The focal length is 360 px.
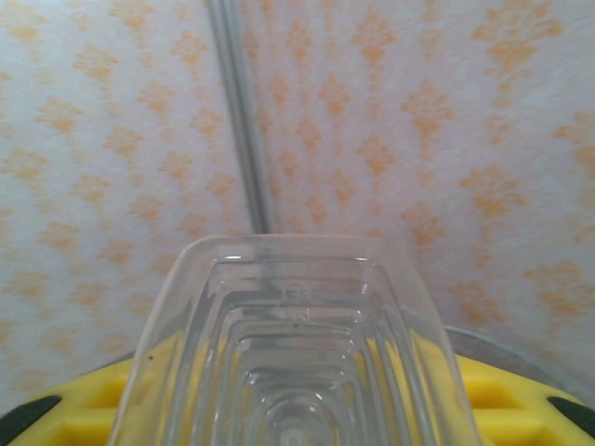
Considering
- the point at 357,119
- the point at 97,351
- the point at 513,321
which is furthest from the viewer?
the point at 97,351

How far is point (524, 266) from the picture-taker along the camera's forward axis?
11.81 inches

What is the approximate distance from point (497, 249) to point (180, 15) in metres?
0.564

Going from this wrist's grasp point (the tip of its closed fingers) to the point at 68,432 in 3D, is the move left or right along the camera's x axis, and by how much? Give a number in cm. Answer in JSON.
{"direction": "left", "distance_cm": 3.7}

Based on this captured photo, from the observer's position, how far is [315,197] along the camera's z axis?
567 millimetres

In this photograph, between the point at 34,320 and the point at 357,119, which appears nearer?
the point at 357,119

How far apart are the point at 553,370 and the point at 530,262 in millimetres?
90

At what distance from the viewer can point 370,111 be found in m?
0.395

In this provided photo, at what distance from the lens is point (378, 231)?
0.457 m

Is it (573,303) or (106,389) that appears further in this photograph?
(573,303)

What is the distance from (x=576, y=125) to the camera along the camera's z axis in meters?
0.233

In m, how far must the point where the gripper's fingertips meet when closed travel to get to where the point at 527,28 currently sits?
0.263

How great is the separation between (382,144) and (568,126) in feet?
0.600

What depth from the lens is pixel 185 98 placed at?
2.035 feet

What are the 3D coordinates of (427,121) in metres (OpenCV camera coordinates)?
(0.116, -0.091, 0.333)

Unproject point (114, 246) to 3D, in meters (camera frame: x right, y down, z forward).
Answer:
(-0.335, 0.048, 0.649)

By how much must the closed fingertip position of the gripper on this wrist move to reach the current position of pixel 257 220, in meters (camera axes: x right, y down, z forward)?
(-0.093, -0.034, 0.670)

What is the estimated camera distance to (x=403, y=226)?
41.4cm

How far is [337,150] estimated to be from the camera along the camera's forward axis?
473mm

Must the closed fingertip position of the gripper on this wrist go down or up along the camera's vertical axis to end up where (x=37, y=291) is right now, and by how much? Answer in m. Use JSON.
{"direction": "down", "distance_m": 0.085}

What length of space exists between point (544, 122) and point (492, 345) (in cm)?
19.6

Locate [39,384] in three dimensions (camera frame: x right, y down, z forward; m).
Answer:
(-0.480, 0.301, 0.660)

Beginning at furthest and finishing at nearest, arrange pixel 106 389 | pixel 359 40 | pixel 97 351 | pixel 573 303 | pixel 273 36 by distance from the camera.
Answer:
pixel 97 351
pixel 273 36
pixel 359 40
pixel 573 303
pixel 106 389

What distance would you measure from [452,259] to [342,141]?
19.3 cm

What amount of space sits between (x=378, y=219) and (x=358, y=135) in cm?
10.6

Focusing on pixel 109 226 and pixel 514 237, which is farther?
pixel 109 226

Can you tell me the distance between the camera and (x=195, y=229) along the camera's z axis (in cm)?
71.9
